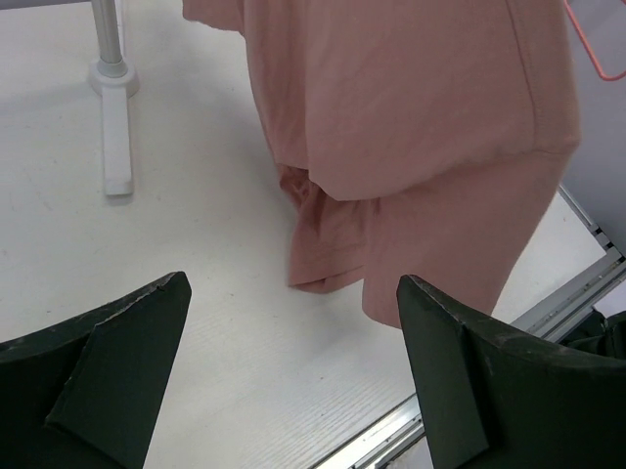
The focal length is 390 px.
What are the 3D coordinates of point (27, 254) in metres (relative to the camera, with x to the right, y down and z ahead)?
(-0.299, 0.018, 0.408)

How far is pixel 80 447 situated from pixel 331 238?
1.324 ft

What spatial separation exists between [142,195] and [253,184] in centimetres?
14.0

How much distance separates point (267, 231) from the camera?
1.616 feet

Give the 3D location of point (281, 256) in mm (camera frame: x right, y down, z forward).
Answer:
(-31, 23, 483)

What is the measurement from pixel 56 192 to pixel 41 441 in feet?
1.48

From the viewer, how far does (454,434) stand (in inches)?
3.66

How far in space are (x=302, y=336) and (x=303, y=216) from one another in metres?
0.14

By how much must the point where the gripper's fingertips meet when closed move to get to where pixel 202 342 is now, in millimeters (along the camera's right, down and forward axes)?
(-107, 97, 269)

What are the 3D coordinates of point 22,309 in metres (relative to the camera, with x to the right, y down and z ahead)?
(-0.288, 0.072, 0.387)

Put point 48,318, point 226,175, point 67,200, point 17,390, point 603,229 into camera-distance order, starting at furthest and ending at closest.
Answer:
point 603,229
point 226,175
point 67,200
point 48,318
point 17,390

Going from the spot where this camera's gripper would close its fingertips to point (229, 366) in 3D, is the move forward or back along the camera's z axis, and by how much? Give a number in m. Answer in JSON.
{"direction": "forward", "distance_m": 0.265}

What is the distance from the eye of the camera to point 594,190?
67.4cm

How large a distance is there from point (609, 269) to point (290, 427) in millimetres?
582

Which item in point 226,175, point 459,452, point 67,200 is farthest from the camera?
point 226,175

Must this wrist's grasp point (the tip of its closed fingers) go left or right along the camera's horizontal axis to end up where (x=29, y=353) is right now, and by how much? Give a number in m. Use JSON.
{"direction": "left", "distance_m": 0.047}

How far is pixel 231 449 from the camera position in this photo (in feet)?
1.26

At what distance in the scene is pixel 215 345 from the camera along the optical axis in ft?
1.38

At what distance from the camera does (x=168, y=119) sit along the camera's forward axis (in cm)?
52.2

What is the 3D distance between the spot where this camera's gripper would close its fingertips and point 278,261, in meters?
0.33

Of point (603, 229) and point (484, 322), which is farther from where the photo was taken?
point (603, 229)

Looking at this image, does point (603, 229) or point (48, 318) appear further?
point (603, 229)

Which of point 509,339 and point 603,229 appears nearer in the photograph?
point 509,339

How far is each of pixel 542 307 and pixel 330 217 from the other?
0.35 meters

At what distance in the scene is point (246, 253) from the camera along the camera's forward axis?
0.47 m

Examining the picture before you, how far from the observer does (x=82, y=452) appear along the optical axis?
0.273ft

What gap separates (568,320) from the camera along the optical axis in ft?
1.82
